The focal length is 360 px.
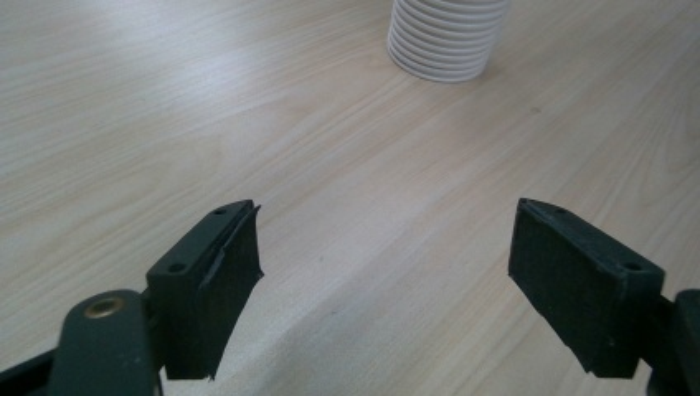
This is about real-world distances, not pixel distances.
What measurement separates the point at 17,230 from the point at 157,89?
10.4 cm

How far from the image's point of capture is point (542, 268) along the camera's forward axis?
82 mm

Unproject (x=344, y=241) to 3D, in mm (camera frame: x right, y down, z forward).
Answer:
(-3, 20, 166)

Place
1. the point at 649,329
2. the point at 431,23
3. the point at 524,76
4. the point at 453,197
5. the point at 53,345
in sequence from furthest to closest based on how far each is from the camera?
the point at 524,76 > the point at 431,23 > the point at 453,197 > the point at 53,345 > the point at 649,329

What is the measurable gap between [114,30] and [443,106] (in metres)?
0.232

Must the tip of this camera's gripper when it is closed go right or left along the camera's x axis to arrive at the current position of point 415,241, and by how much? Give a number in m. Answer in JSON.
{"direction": "right", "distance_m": 0.021}

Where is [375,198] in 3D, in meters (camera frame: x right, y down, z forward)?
(0.013, 0.000, 0.182)

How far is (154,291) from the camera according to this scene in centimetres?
6.5

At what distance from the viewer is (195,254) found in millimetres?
70

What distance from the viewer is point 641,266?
0.201 ft

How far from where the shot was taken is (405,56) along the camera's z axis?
0.788 ft

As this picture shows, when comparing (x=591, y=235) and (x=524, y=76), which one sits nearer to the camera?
(x=591, y=235)

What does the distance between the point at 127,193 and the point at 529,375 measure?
0.635 feet

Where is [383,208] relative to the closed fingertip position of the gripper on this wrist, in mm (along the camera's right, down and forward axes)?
(7, -2, 65)

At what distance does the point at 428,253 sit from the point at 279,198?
0.076 meters

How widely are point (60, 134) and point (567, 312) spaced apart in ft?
0.782

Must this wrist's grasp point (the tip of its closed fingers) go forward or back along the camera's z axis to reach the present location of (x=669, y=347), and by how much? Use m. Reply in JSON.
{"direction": "back", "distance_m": 0.057}

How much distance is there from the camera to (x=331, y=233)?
6.64 inches

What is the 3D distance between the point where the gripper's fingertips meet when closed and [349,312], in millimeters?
53

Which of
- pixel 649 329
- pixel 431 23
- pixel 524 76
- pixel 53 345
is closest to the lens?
pixel 649 329

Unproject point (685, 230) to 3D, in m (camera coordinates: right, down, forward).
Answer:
(0.176, 0.017, 0.187)

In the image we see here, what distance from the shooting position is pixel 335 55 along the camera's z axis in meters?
0.252

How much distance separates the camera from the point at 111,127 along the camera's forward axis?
7.69 inches

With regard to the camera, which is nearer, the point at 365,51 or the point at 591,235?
the point at 591,235

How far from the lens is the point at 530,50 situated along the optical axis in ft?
0.909

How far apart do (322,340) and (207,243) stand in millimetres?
83

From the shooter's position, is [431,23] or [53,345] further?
[431,23]
